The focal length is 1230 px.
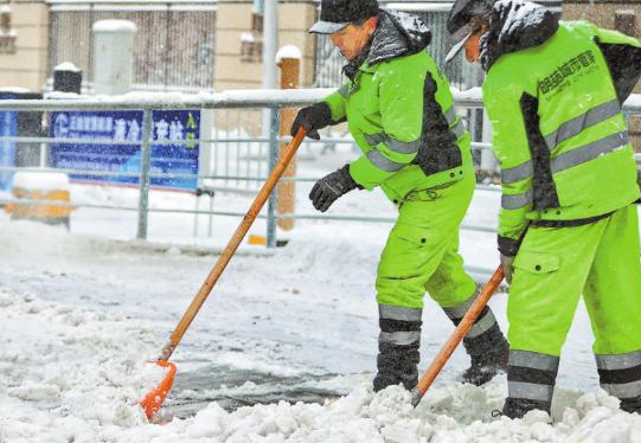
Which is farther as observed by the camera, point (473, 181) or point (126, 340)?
point (126, 340)

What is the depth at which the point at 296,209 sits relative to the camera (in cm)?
1329

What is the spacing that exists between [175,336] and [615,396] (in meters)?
2.04

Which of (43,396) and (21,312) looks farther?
(21,312)

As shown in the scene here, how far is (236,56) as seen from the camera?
24167 mm

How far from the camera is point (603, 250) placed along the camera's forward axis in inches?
181

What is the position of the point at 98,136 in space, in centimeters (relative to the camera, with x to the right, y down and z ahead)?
(-207, -79, 1156)

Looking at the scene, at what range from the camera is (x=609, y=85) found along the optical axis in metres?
4.47

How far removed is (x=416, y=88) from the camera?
5.05 m

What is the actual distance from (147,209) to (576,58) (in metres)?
6.60

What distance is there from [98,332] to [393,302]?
2114 millimetres

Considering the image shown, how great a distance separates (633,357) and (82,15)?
23886 mm

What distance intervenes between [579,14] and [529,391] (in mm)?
15225

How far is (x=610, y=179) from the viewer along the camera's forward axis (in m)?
4.42

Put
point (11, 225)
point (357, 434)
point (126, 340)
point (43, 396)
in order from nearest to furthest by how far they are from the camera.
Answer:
point (357, 434), point (43, 396), point (126, 340), point (11, 225)

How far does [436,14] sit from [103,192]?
7051 mm

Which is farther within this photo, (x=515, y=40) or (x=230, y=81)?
(x=230, y=81)

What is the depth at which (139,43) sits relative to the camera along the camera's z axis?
28.7m

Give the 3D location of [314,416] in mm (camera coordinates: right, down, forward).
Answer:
(-22, 724, 4547)

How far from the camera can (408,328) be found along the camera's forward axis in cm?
520

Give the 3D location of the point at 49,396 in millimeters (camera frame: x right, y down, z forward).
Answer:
(-1141, 735, 5183)

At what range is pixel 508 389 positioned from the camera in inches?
179

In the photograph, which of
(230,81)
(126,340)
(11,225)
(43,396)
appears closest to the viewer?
(43,396)
